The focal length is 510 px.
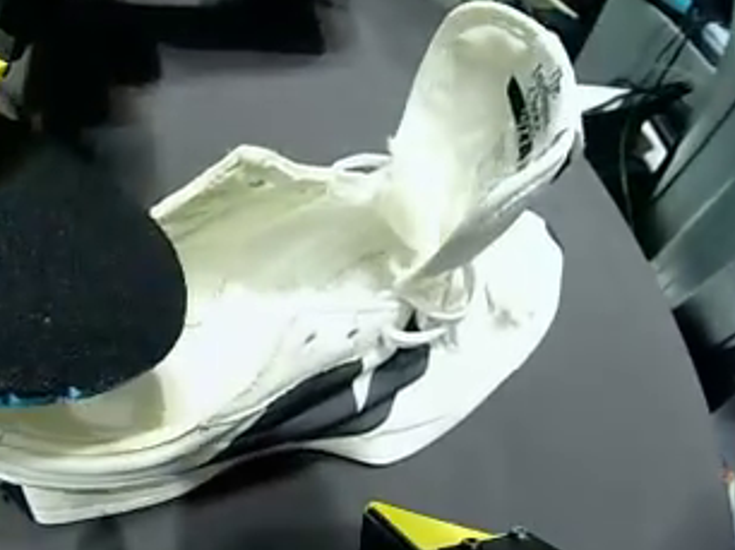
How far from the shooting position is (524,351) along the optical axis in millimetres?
235

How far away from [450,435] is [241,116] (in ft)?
0.754

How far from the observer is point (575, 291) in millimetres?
322

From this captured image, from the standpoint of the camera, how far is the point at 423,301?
0.161 m

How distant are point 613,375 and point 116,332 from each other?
0.982 ft

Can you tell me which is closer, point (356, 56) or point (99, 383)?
point (99, 383)

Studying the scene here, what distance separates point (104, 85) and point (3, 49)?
0.250 metres

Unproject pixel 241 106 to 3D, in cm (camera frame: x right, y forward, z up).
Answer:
(-7.8, 31.9, 11.3)

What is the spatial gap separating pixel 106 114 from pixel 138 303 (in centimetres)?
24.0

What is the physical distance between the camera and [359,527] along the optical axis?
0.689 feet

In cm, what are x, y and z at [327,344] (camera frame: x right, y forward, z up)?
(-1.1, 13.9, -1.9)

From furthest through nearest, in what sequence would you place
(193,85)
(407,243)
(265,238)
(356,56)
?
(356,56) > (193,85) > (407,243) > (265,238)

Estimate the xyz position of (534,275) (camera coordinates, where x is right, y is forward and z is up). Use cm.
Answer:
(8.2, 23.8, 0.2)

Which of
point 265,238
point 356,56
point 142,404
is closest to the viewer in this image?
point 142,404

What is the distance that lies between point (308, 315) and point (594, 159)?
0.803m

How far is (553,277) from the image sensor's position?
0.247 metres

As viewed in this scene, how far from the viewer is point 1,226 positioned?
0.087 metres

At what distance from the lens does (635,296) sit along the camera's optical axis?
34.1cm

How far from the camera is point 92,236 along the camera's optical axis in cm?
10.9

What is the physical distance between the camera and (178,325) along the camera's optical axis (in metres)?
0.116

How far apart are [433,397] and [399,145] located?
0.102 m

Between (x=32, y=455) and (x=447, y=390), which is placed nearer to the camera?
(x=32, y=455)

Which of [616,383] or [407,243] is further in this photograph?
[616,383]
